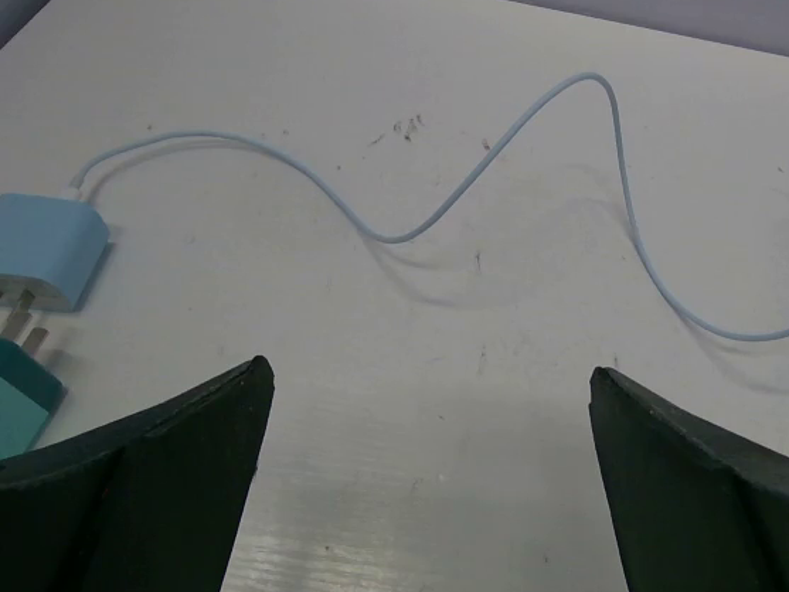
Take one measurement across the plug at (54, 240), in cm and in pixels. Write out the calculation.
True span ≈ 4.9 cm
Edges: (54, 198), (54, 309)
Span in the image = 309 − 198 = 111 px
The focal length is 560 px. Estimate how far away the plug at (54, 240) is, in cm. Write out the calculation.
Distance = focal length × true span ÷ span in the image = 560 × 4.9 ÷ 111 = 24.7 cm
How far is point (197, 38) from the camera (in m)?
0.358
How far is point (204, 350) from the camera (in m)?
0.240
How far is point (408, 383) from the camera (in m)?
0.245
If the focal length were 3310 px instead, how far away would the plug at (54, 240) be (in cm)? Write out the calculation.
Distance = focal length × true span ÷ span in the image = 3310 × 4.9 ÷ 111 = 146.1 cm
